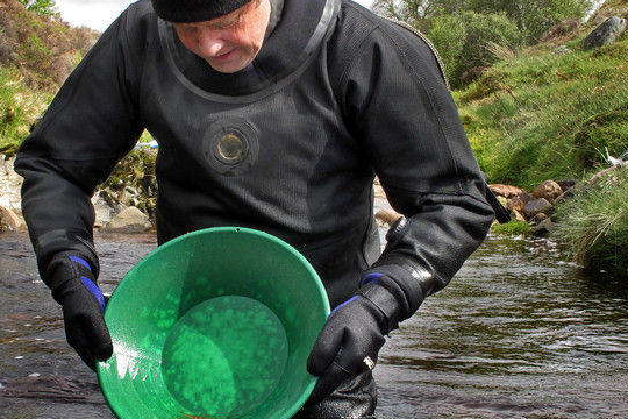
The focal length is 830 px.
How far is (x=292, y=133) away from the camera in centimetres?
239

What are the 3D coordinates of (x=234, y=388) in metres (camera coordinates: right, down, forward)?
(-0.24, 0.54, 2.49)

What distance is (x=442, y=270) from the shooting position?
7.67 feet

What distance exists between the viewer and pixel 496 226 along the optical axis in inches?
413

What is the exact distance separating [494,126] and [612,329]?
15717 millimetres

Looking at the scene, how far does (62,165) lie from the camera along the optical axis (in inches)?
102

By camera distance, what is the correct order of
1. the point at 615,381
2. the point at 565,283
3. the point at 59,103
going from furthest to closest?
1. the point at 565,283
2. the point at 615,381
3. the point at 59,103

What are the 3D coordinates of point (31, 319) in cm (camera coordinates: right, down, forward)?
(-144, 56, 413)

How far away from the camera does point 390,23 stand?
2.48m

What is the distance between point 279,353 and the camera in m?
2.52

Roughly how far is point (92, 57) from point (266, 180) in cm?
71

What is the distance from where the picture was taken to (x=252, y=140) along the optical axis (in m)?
2.37

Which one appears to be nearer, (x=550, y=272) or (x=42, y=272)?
(x=42, y=272)

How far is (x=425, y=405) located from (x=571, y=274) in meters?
3.88

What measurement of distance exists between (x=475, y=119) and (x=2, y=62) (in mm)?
16688

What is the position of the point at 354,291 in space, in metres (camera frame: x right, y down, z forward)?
(0.13, 0.26, 2.66)

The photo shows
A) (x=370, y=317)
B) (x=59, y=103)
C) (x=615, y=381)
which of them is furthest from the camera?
(x=615, y=381)

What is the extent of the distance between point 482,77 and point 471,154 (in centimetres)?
2647

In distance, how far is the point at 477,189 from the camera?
7.96ft

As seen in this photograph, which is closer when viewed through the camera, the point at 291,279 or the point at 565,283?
the point at 291,279

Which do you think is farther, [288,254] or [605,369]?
[605,369]

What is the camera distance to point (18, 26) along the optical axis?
3229 cm

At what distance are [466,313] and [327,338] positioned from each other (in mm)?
3062
